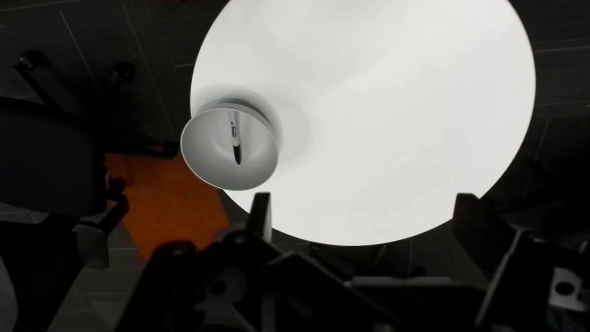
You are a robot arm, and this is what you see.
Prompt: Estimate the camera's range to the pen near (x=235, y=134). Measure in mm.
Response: It's 625 mm away.

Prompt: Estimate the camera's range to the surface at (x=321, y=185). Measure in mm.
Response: It's 707 mm away.

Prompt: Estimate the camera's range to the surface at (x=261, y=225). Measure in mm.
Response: It's 127 mm away.

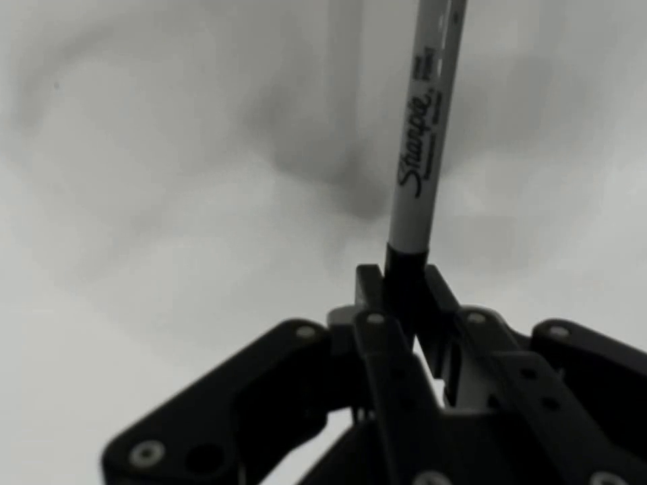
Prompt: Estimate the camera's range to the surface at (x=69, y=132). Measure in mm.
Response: It's 198 mm away.

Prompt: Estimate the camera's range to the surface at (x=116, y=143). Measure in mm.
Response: It's 201 mm away.

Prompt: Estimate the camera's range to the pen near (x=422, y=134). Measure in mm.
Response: It's 137 mm away.

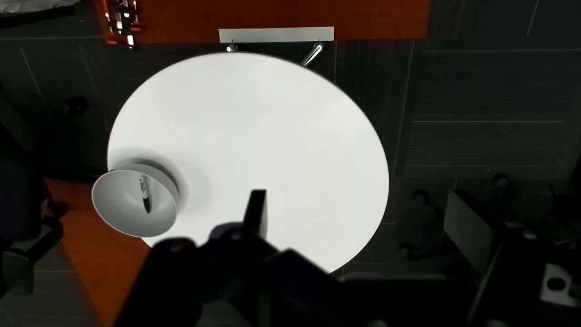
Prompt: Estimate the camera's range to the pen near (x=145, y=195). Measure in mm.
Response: It's 735 mm away.

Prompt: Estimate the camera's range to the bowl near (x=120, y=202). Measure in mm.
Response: It's 742 mm away.

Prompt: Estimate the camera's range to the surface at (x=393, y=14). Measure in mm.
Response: It's 1141 mm away.

